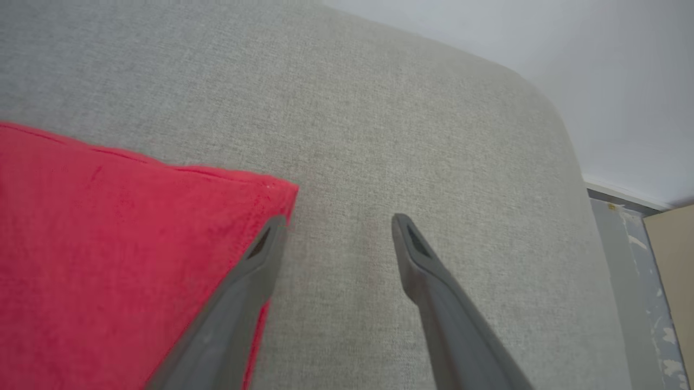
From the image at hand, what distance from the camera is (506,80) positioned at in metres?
0.28

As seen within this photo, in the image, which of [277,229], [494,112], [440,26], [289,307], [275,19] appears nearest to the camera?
[277,229]

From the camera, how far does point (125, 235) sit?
0.12 m

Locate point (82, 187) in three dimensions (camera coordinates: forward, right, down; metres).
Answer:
(0.121, -0.126, -0.013)

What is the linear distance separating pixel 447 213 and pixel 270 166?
4.56 inches

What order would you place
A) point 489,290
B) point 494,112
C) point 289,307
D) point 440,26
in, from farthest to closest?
point 440,26, point 494,112, point 489,290, point 289,307

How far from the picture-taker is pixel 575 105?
0.47 metres

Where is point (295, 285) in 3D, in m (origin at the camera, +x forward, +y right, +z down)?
(0.132, -0.026, 0.035)

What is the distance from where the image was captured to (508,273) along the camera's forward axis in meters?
0.18

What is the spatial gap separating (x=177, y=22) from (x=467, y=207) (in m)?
0.23

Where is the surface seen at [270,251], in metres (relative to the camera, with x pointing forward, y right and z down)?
(0.090, -0.026, 0.012)

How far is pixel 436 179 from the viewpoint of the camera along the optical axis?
0.604ft

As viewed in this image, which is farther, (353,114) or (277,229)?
(353,114)

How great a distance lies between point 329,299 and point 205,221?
7.4 centimetres

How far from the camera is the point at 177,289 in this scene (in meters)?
0.12

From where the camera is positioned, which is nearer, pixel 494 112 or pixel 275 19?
pixel 275 19

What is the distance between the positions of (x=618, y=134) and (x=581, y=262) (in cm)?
51.9

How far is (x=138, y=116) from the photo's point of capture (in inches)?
5.38

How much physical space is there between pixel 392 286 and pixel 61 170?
0.17 m

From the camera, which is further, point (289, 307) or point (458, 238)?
point (458, 238)

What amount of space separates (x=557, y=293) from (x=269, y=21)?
28.7 cm

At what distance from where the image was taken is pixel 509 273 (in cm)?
17.6

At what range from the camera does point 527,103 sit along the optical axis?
273 mm
